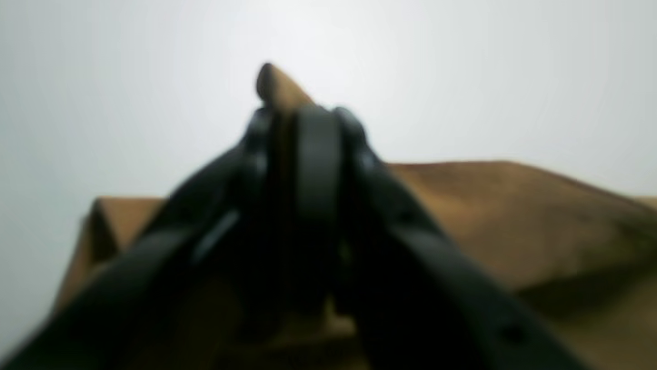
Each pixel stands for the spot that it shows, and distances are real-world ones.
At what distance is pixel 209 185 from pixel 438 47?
5.34 inches

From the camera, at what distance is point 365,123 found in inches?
7.16

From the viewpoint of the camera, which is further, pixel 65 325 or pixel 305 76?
pixel 305 76

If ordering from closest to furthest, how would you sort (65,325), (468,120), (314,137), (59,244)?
(65,325)
(314,137)
(59,244)
(468,120)

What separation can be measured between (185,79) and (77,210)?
0.055 meters

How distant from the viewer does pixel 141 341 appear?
63 millimetres

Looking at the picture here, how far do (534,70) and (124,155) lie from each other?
0.167 metres

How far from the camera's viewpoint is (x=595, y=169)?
21.3 cm

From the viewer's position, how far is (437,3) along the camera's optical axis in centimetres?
20.2

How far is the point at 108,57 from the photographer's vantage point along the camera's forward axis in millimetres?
156

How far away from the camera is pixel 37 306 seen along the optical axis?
137 mm

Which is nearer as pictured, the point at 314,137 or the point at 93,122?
the point at 314,137

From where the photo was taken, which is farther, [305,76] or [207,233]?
[305,76]

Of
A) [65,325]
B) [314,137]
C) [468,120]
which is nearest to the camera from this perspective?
[65,325]

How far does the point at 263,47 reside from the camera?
0.174m

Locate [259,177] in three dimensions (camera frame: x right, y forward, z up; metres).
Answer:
(-0.014, 0.098, 0.001)

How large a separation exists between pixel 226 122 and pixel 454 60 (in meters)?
0.096

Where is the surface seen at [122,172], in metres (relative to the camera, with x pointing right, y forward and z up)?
(-0.065, 0.152, 0.004)

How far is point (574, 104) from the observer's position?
0.708 ft

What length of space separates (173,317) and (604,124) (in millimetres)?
209

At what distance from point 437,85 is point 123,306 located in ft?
0.518

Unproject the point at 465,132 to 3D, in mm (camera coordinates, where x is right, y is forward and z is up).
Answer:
(52, 195, 20)

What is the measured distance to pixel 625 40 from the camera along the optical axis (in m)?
0.232
